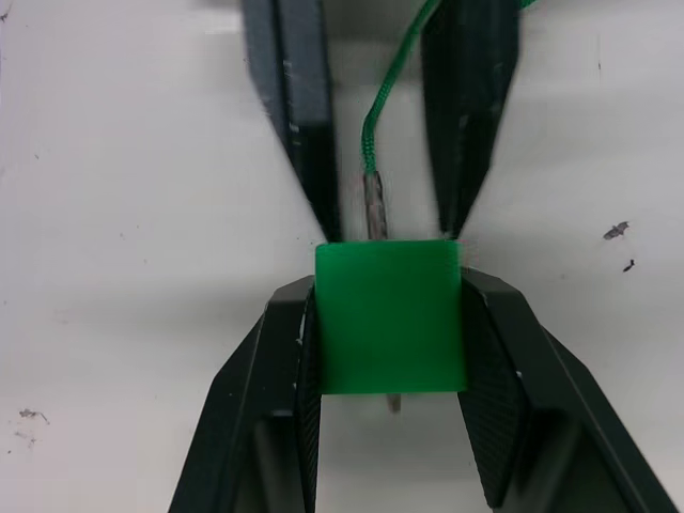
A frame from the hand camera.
- closer to camera (the point at (x=371, y=193) vs the point at (x=354, y=289)): The point at (x=354, y=289)
- farther from camera (the point at (x=500, y=333) vs the point at (x=377, y=141)): The point at (x=377, y=141)
- the point at (x=284, y=99) camera distance: 8 centimetres
- the point at (x=541, y=203) z distance from camera: 11 centimetres
- estimated depth of the point at (x=185, y=313): 11 centimetres
- spatial distance the point at (x=284, y=99) to the point at (x=377, y=141): 4 centimetres
